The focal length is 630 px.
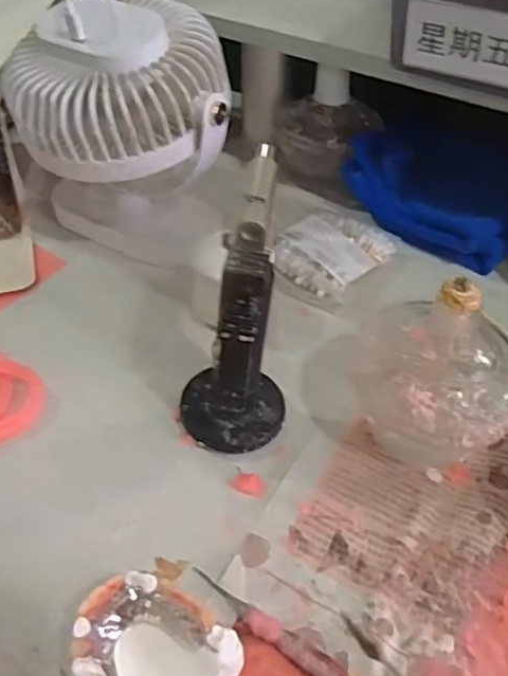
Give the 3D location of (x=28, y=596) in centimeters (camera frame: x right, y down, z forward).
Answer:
(-10.6, 12.0, 30.7)

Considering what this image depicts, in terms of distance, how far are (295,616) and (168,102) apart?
0.296 meters

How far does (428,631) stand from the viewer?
0.962 feet

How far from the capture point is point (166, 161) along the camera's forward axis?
0.404 m

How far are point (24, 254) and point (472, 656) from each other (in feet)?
1.272

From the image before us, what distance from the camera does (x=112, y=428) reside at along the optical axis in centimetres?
36.7

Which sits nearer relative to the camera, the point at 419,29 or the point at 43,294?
the point at 419,29

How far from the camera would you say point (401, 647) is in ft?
0.951

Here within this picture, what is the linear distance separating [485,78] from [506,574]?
0.924 ft

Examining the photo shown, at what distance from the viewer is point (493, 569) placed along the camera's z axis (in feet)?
1.029

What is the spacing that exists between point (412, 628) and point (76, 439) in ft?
0.654

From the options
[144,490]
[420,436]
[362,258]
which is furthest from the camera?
[362,258]

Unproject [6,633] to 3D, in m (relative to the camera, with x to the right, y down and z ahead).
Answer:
(-0.110, 0.131, 0.295)

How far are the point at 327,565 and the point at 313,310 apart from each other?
0.581 ft

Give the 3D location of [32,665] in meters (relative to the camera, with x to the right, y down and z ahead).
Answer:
(-0.096, 0.141, 0.288)

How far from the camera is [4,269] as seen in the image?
46.3 cm

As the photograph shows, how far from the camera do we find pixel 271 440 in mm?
363

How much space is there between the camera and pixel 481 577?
30.9cm

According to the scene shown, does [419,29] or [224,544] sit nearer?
[224,544]

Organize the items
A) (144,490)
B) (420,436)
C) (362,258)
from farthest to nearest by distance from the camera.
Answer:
(362,258), (144,490), (420,436)

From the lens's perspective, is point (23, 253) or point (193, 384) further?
point (23, 253)

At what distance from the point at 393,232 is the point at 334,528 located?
0.814 ft

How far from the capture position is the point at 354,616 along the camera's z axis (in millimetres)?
301
